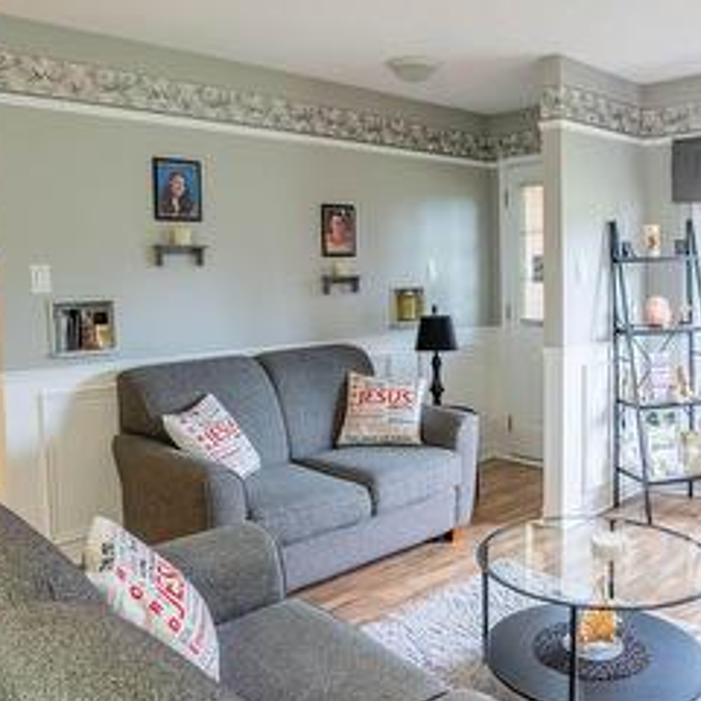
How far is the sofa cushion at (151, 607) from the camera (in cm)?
152.7
